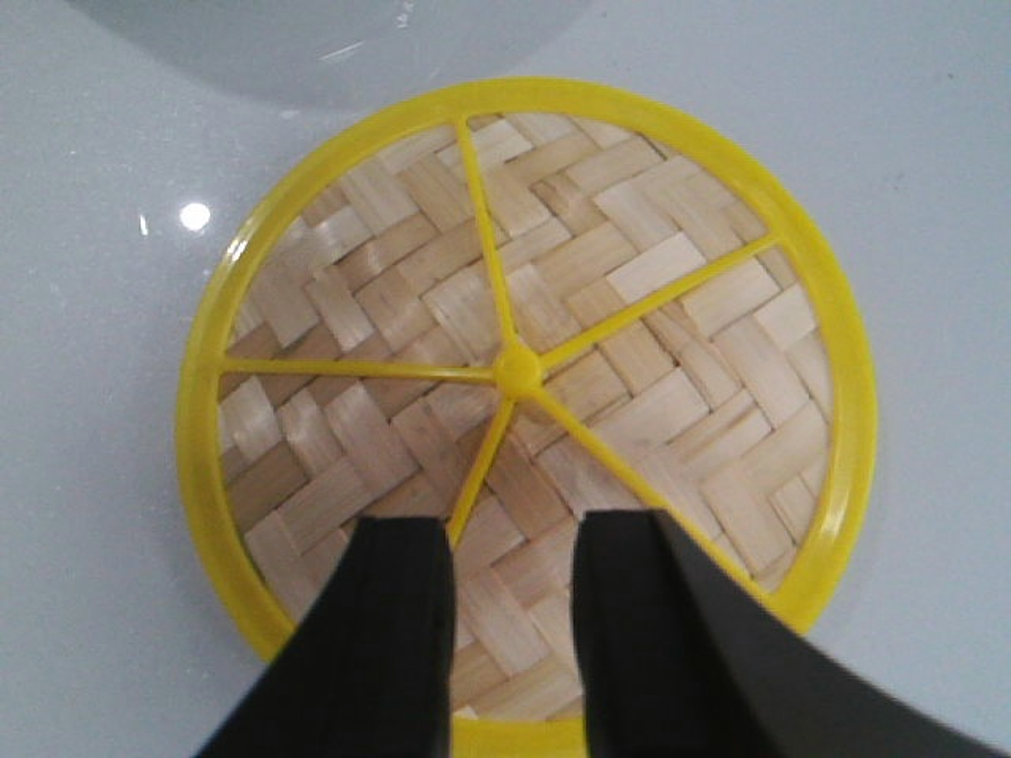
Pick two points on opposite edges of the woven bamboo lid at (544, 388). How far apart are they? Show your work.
True size ≈ 21.8 cm
Opposite edges: (193, 527), (838, 273)
Apparent size = √((838 − 193)² + (527 − 273)²) = 693 px
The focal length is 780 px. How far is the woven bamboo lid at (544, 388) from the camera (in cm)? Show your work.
Distance from the camera = focal length × true size ÷ apparent size = 780 × 21.8 ÷ 693 = 24.5 cm
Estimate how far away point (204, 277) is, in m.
0.28
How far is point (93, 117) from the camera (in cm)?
29.3
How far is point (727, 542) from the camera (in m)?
0.23
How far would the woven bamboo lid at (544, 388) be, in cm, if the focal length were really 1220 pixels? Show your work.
Distance from the camera = focal length × true size ÷ apparent size = 1220 × 21.8 ÷ 693 = 38.4 cm
